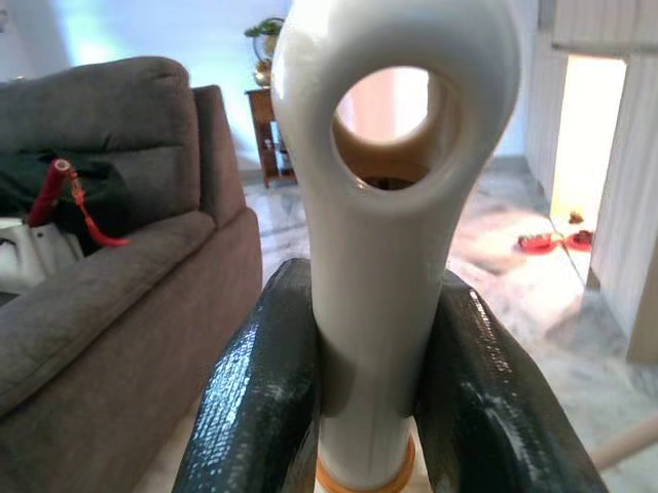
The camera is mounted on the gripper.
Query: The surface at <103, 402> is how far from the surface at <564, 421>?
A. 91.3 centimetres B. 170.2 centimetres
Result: A. 91.3 centimetres
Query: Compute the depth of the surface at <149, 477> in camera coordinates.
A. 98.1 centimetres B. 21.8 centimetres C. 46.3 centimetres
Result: A. 98.1 centimetres
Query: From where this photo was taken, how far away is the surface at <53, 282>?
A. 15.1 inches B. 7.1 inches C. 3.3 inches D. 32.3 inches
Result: D. 32.3 inches
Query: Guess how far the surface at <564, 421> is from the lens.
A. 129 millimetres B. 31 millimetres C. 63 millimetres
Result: C. 63 millimetres
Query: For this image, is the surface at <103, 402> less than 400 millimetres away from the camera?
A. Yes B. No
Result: B. No
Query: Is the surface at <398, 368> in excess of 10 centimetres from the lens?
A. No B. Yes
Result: A. No
